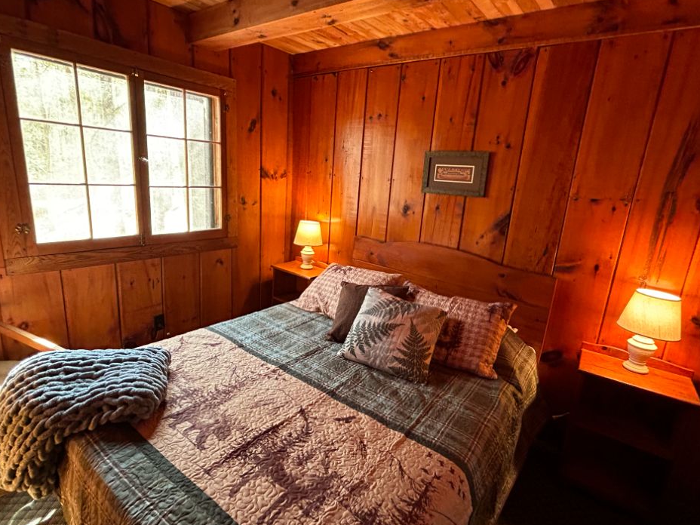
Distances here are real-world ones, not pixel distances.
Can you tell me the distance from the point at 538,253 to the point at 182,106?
2420mm

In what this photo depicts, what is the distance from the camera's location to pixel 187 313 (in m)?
2.66

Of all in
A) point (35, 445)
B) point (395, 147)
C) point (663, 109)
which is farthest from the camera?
point (395, 147)

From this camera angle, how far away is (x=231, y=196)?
2741 mm

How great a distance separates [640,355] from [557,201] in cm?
85

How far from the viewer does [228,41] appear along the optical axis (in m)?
2.27

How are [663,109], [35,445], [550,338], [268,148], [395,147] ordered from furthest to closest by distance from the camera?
[268,148] → [395,147] → [550,338] → [663,109] → [35,445]

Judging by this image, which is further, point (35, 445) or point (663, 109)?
point (663, 109)

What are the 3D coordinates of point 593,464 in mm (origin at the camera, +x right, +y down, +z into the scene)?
(1290, 1072, 1936)

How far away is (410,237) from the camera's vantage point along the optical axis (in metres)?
2.52

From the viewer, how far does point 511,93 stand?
6.67 feet

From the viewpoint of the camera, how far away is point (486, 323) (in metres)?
1.82

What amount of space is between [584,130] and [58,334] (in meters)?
3.10

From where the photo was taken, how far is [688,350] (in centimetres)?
176

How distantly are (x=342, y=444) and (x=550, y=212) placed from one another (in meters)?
1.64

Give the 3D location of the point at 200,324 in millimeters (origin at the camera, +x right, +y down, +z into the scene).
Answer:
(-1156, 480, 2761)

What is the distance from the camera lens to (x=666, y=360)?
182 centimetres

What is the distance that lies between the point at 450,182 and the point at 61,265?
2329 millimetres

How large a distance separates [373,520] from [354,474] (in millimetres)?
150

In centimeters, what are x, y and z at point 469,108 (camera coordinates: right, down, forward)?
(71, -92, 218)

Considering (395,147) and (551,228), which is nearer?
(551,228)

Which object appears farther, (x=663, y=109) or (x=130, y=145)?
(x=130, y=145)

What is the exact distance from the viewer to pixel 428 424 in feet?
4.47
